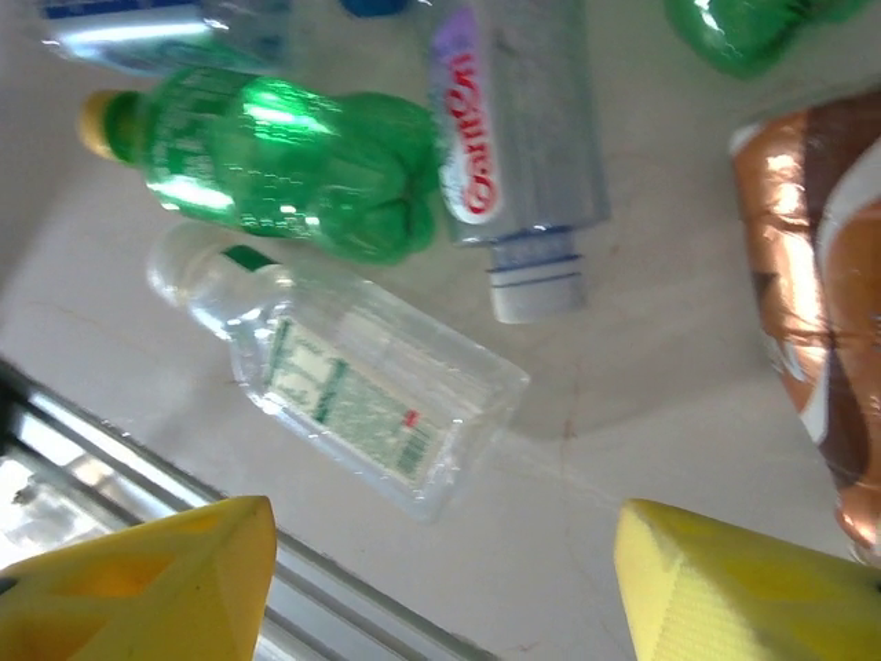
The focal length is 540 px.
- With the white cap located at (537, 278) as the reference, is the green label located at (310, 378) to its left or right in the image?
= left
- Is the green bottle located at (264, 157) to the left of the fingers?
= yes
- Which way in the image, up or down, should the robot move the white cap located at (537, 278) to put it at the green label?
= down
- From the green bottle, is the green label down or up in the frame?
= down
- If the camera-carrying gripper advances 7 centimeters, do the fingertips stop short of the point even with the green label?
= yes
